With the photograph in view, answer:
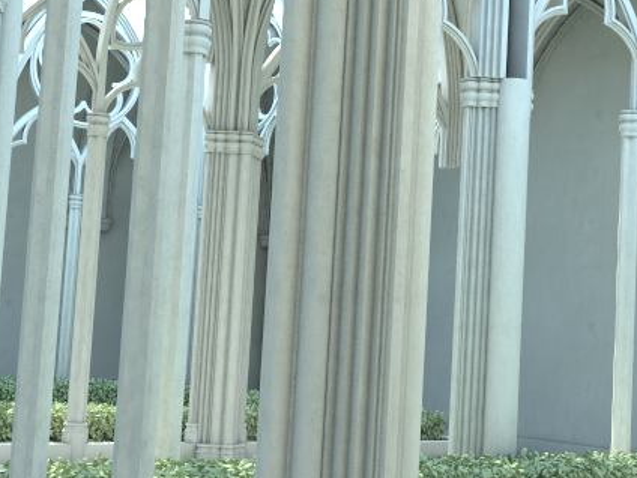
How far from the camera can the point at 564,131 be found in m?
22.3

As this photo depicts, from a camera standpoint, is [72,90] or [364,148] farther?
[72,90]

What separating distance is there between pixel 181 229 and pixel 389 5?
5.13 metres

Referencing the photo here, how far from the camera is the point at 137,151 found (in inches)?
251

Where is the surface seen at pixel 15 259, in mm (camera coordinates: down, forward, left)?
(395, 27044, 5993)

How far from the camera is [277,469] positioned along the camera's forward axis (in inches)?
186

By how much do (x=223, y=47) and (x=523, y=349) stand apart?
31.8 ft

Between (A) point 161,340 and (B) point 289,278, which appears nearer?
(B) point 289,278

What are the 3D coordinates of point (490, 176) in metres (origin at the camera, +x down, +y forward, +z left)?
(-0.53, 11.19, -1.46)

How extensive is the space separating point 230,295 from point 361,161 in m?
10.3

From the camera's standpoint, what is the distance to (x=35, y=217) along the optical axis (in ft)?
24.3

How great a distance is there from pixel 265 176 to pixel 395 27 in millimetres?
25453

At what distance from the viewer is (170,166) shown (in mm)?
6413

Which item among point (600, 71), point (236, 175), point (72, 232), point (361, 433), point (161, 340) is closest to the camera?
point (361, 433)

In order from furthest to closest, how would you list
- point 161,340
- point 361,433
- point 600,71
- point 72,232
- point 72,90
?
point 72,232, point 600,71, point 72,90, point 161,340, point 361,433

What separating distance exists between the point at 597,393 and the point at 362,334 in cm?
1718

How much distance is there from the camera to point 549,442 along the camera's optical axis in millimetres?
21916

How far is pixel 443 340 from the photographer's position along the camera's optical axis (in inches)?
969

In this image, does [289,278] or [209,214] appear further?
[209,214]

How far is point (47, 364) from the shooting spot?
24.2ft

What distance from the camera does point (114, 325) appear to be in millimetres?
28162

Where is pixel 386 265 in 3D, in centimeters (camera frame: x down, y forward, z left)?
(9, 469, -24)

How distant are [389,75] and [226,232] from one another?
10361 millimetres
